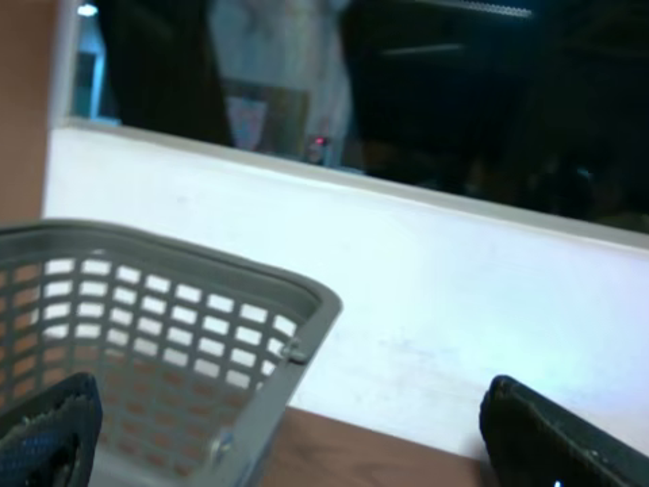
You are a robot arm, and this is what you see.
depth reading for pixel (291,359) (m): 0.277
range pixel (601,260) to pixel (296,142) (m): 0.452
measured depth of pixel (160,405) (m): 0.435
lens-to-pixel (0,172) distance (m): 0.585
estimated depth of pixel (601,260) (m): 0.616
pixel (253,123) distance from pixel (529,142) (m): 0.400
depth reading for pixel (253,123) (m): 0.675
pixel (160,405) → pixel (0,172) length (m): 0.424
